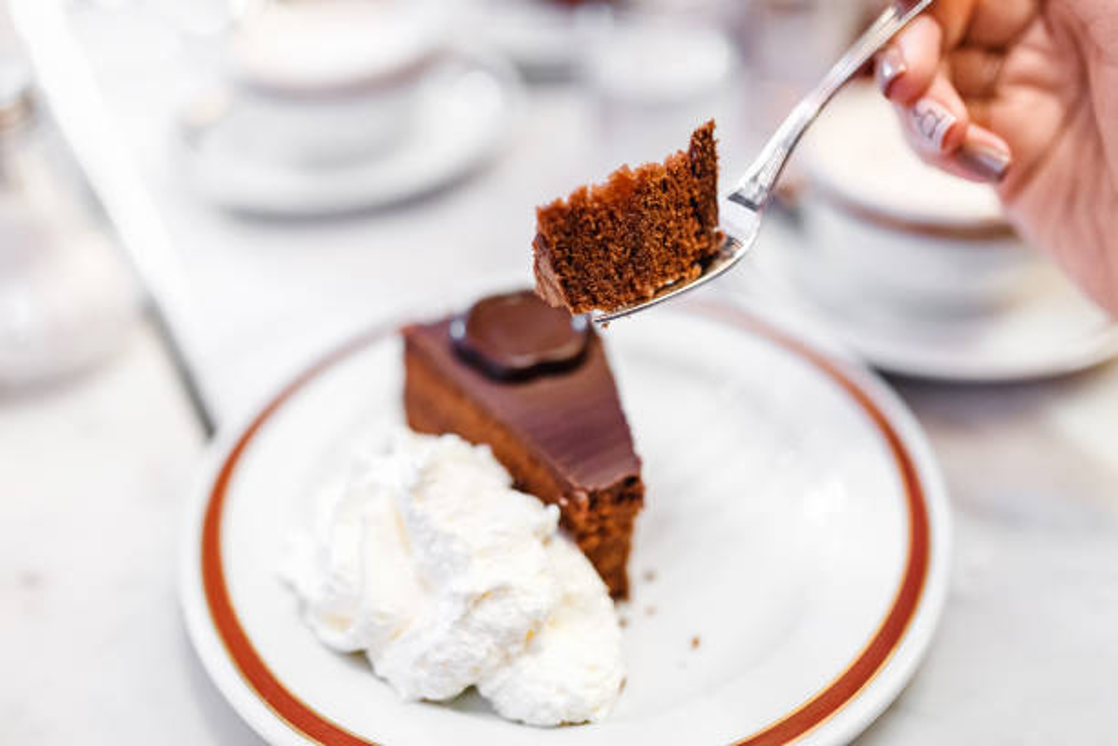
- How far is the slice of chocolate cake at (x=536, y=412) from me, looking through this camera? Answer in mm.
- about 384 millimeters
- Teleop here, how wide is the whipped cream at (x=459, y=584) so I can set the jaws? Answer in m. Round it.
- about 0.06 meters
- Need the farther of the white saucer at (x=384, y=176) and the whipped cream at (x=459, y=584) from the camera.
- the white saucer
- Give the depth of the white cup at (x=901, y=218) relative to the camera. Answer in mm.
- about 422 millimeters
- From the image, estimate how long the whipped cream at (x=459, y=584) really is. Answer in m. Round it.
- about 0.09 meters
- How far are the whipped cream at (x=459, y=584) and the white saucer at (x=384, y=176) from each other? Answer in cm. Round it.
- about 24 centimeters
